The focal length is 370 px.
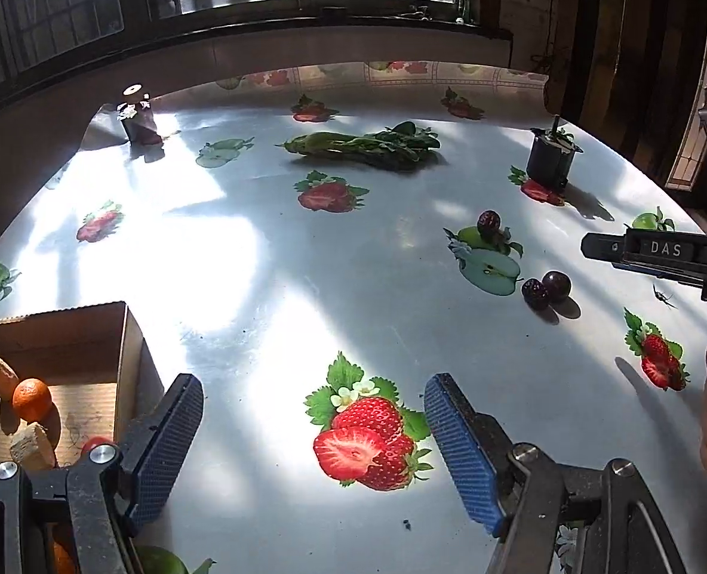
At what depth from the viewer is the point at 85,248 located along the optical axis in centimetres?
31.0

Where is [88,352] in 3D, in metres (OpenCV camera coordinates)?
(-0.196, 0.051, 0.220)

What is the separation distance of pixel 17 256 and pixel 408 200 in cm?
45.3

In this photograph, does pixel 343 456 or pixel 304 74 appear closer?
pixel 343 456

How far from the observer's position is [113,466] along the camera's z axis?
6.3cm

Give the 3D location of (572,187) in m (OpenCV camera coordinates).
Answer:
(0.296, -0.130, 0.416)

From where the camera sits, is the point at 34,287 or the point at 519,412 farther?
the point at 34,287

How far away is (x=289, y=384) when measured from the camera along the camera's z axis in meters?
0.221

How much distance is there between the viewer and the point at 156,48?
88.6cm

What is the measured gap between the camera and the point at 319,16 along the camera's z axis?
3.111ft

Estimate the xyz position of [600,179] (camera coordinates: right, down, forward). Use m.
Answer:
(0.362, -0.151, 0.427)

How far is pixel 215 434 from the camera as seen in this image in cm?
19.4

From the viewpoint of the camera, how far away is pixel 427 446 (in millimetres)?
196

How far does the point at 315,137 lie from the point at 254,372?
300 mm

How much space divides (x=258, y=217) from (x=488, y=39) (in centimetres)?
125.7

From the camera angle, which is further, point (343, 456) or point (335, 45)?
point (335, 45)

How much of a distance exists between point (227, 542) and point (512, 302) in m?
0.256

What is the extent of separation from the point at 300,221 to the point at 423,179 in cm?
15.6

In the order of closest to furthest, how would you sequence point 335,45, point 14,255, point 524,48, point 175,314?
point 175,314 → point 14,255 → point 335,45 → point 524,48

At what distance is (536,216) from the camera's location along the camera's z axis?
36.0cm

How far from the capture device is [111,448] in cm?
6.8

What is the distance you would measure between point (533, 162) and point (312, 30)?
0.937 m

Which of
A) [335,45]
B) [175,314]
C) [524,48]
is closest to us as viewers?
[175,314]
